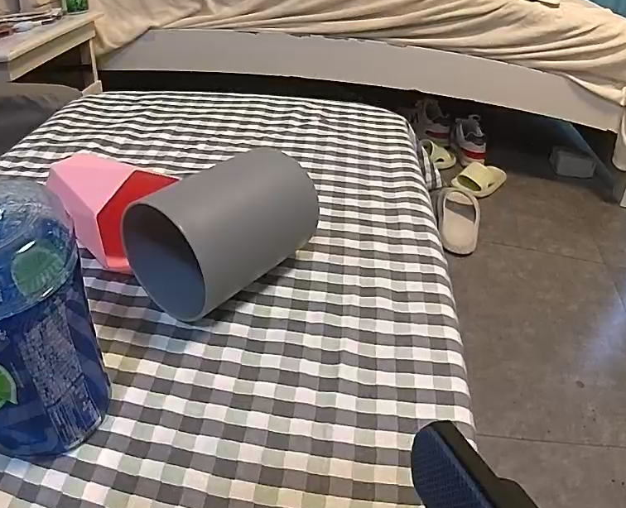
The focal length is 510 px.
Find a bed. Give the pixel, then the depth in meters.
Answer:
(368,31), 1.363 meters

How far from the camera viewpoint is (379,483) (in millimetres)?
206

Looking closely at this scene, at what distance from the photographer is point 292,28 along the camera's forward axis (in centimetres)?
137.3

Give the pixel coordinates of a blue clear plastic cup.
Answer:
(12, 313)

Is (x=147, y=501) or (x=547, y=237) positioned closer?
(x=147, y=501)

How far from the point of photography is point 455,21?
1319mm

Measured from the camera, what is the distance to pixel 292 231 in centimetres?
29.1

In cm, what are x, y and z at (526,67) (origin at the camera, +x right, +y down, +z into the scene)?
(65.0, -53.7, 134.6)

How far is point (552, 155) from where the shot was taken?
169.1cm

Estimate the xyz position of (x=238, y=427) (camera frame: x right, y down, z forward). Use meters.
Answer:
(-0.032, 0.079, 0.222)

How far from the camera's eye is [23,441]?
17.9 centimetres

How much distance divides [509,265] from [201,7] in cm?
112.0

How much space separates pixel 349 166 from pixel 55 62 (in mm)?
1195

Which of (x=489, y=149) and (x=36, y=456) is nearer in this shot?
(x=36, y=456)

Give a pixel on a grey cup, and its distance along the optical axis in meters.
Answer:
(223, 234), 0.249 meters

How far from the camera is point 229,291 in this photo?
0.26 m

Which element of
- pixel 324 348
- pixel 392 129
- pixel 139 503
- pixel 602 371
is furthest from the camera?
pixel 602 371

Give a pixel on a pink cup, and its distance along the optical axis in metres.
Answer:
[91,205], 0.267 metres

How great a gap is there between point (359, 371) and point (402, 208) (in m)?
0.17

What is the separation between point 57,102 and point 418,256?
0.72 metres

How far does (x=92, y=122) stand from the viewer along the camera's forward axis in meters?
0.49
